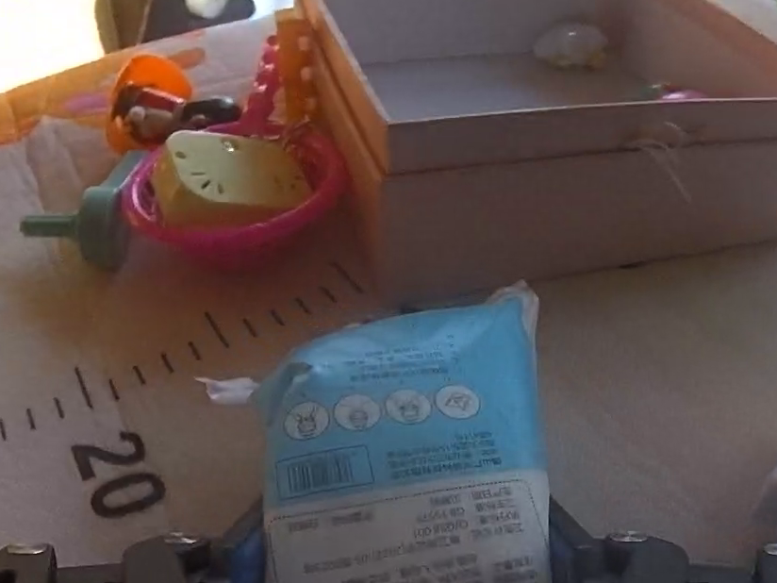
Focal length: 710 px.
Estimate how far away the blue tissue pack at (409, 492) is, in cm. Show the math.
Real size: about 4.9 cm
Edges: (263, 500), (548, 485)
Apparent size = sqrt((548 - 263)^2 + (500 - 485)^2) = 285 px
Distance = focal length * real size / apparent size = 710 * 4.9 / 285 = 12.2 cm
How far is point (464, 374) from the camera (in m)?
0.127
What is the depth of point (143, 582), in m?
0.085
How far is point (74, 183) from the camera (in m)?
0.300
